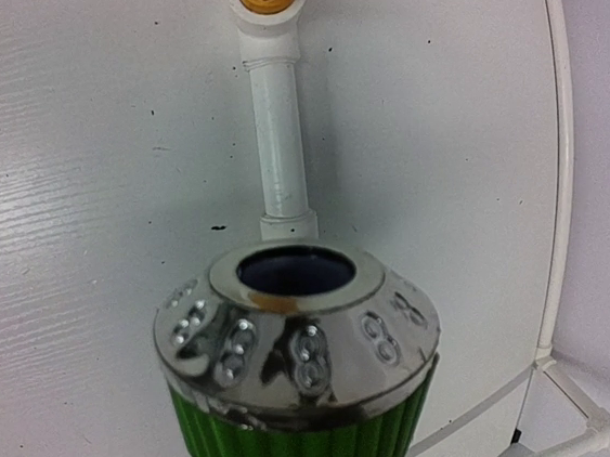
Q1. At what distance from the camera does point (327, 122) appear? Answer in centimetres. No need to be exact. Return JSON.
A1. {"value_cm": 24}

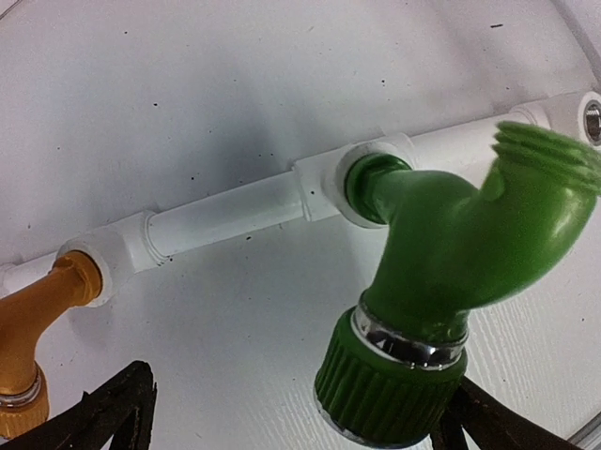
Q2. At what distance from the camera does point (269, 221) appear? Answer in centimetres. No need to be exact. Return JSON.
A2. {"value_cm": 17}

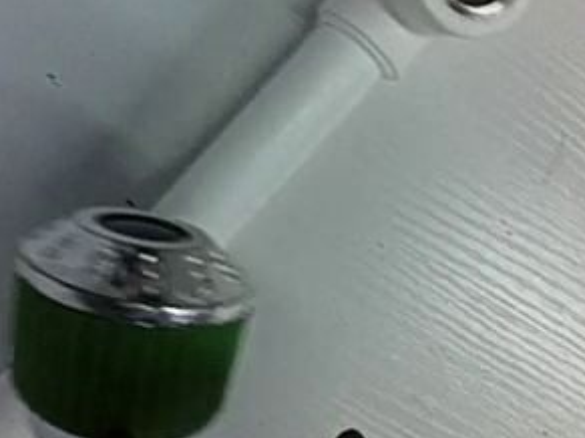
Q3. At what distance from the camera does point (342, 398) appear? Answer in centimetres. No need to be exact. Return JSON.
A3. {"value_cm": 23}

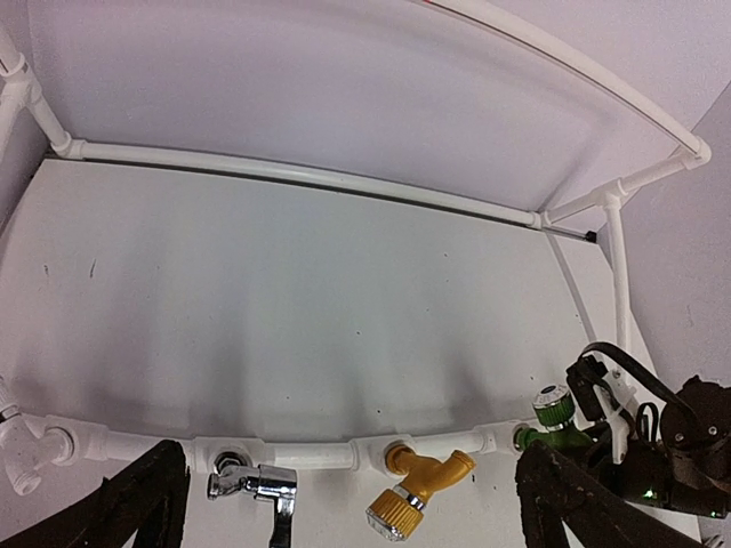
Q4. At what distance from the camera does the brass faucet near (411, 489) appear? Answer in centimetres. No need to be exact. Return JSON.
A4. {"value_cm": 25}

